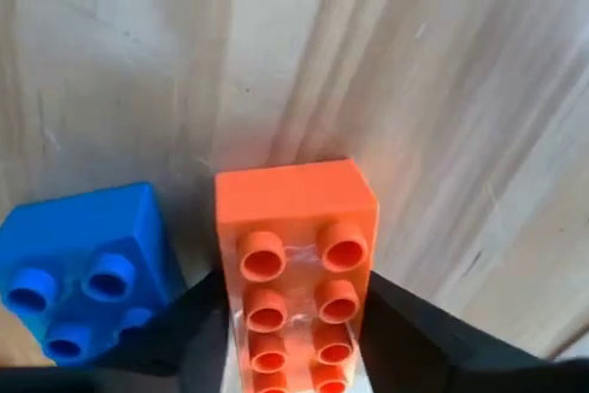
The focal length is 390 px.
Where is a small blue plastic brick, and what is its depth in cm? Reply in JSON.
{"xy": [77, 264], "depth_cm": 7.7}
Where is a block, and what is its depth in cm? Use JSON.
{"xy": [298, 211], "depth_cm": 7.6}
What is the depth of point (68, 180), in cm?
8.6
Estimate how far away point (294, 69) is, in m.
0.078
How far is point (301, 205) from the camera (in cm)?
7.7
